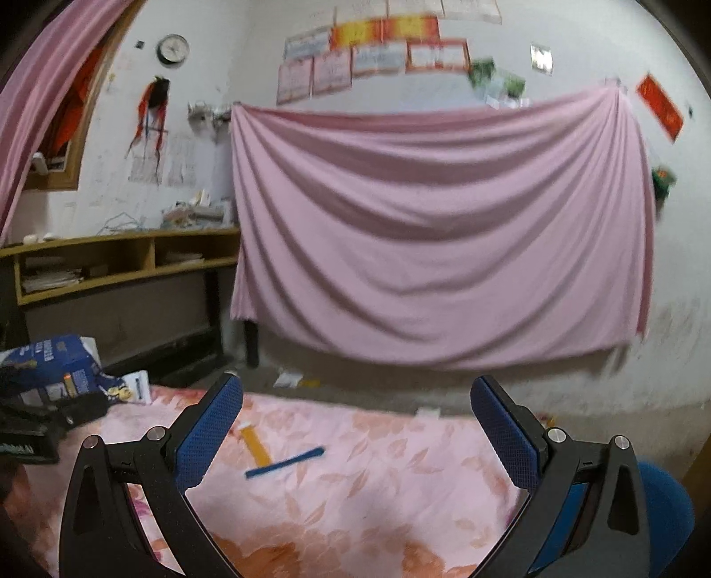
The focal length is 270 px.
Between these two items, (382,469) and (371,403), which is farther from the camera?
(371,403)

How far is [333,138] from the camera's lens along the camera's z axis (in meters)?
0.94

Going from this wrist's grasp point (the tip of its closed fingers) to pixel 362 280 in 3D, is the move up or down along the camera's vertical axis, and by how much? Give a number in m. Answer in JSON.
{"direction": "up", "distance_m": 0.095}

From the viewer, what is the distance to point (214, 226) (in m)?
1.03

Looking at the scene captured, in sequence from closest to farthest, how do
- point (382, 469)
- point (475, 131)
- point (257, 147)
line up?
point (382, 469), point (475, 131), point (257, 147)

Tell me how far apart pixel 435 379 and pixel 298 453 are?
941 mm

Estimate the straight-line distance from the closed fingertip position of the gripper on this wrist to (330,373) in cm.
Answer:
114.2

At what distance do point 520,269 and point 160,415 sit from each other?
1018 millimetres

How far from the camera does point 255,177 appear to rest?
41.57 inches

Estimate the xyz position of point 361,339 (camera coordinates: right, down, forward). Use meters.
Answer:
(0.035, 0.158, 1.009)

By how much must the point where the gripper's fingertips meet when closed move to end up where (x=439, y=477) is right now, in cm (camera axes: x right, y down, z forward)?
(7.1, 11.5, 5.4)

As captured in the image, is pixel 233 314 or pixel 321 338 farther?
pixel 233 314

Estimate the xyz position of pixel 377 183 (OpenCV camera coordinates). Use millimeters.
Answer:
(94, -417, 946)

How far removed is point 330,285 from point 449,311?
1.445 ft

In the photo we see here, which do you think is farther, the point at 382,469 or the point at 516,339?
the point at 516,339

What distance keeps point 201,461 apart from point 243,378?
128.6 cm

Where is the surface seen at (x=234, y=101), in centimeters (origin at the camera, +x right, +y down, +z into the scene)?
(-66.3, -110.1, 114.4)

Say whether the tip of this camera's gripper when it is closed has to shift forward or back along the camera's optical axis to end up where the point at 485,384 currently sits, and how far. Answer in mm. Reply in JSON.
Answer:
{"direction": "back", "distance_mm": 33}

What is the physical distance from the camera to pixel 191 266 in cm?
90.5

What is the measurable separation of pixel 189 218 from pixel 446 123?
3.464 feet

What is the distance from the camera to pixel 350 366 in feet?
3.86

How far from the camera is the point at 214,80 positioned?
1051 millimetres

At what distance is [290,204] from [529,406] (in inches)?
51.82

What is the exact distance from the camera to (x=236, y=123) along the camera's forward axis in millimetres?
1031

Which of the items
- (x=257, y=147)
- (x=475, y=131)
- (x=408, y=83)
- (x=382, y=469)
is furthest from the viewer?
(x=257, y=147)

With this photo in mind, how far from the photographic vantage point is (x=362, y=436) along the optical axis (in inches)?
9.55

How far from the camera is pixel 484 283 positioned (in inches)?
34.31
